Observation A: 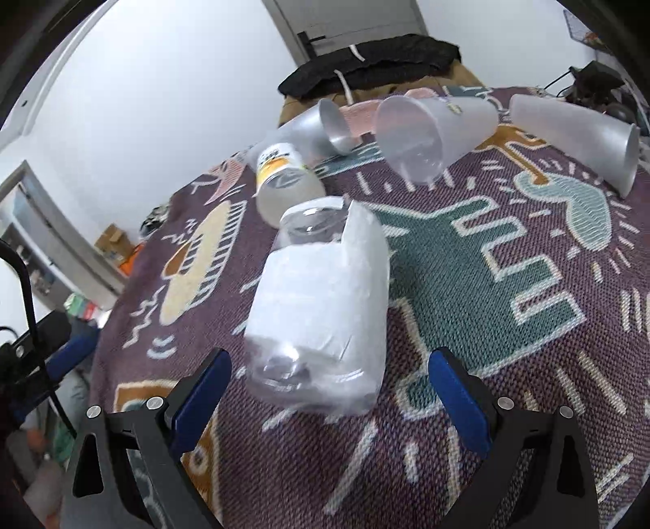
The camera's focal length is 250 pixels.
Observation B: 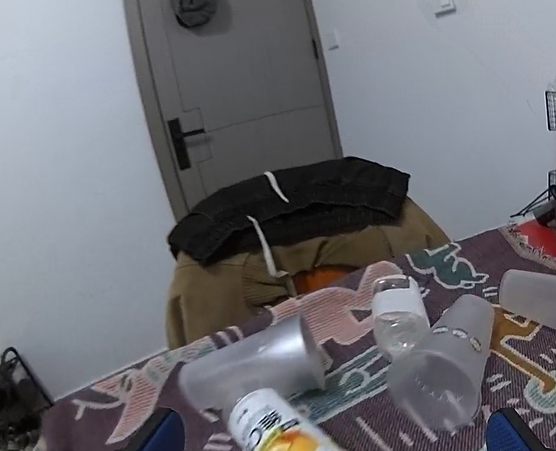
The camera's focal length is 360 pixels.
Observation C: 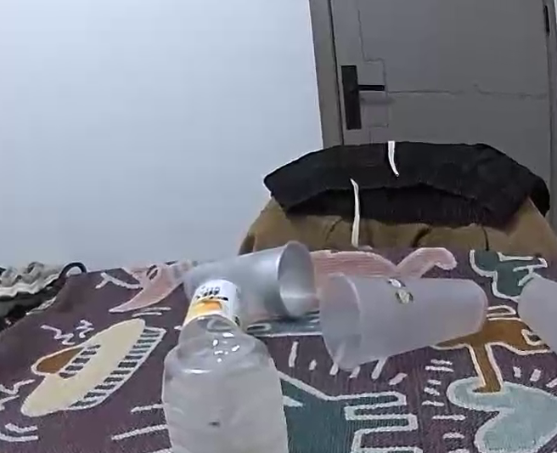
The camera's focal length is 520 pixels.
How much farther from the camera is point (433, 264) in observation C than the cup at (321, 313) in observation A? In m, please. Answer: 0.561
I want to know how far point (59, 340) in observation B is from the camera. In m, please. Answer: 1.476
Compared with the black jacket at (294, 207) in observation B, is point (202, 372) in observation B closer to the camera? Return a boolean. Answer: true
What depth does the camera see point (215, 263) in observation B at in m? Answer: 0.661
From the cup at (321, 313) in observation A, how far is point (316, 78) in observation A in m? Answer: 0.649
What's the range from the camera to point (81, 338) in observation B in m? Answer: 1.524
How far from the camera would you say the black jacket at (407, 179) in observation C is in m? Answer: 0.885
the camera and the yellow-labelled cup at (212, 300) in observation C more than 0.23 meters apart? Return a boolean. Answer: true
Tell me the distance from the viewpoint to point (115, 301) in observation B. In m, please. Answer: 1.568
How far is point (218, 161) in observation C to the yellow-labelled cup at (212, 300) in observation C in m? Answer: 1.513
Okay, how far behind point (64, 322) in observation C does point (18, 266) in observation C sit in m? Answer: 1.523
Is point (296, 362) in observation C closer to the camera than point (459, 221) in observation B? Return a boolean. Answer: true
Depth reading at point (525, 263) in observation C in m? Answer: 0.631
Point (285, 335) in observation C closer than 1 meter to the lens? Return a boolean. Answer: true
